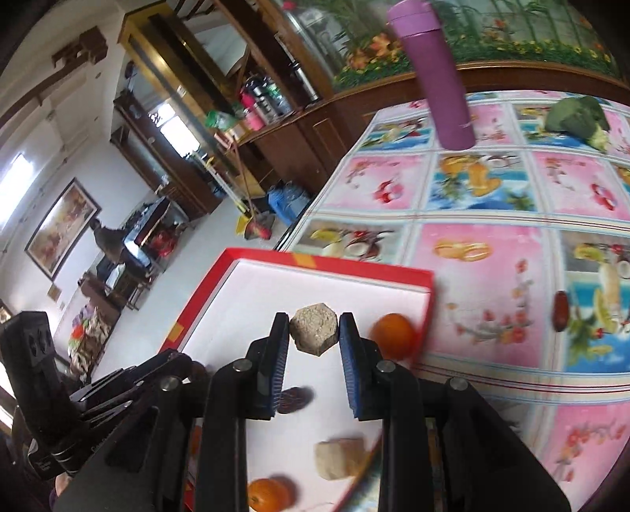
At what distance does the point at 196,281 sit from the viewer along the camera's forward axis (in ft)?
7.37

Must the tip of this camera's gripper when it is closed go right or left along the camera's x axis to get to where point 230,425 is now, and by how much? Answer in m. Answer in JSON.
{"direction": "left", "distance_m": 0.023}

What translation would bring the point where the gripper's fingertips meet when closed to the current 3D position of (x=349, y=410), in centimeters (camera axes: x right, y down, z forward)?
(2.5, 6.9, 1.5)

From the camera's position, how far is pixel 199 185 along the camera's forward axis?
332.2cm

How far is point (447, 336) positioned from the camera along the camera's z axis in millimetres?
149

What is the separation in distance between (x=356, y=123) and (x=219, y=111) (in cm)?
107.3

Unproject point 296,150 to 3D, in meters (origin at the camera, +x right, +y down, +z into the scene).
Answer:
(-0.098, -0.686, 1.409)

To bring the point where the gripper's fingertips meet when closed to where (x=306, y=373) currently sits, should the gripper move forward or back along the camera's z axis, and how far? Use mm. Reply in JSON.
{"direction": "forward", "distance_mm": 50}

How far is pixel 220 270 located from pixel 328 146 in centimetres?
127.8

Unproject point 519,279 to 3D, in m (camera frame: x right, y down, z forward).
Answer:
(0.163, 0.015, 0.137)

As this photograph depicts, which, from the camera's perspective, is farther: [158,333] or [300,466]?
[158,333]

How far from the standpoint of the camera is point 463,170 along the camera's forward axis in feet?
0.81

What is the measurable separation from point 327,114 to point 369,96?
0.28m

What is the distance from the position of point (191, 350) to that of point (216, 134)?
189.1 centimetres

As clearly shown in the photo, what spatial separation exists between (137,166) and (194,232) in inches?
83.14

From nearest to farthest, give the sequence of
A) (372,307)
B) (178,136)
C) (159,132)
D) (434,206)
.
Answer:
(372,307), (434,206), (159,132), (178,136)

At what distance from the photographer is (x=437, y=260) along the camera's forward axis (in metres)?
0.19

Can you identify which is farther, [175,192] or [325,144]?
[175,192]

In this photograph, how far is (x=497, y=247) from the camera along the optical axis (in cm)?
16.5

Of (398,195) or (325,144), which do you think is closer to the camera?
(398,195)

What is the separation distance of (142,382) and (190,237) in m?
3.62

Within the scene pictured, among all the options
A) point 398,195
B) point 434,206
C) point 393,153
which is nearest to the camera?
point 434,206

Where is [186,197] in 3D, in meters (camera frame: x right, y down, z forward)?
(-1.980, -0.983, 3.375)

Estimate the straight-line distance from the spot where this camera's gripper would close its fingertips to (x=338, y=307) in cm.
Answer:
8.1

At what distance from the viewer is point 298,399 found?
0.15 meters

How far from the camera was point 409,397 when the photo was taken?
0.06m

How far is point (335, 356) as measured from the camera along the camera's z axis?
0.18 metres
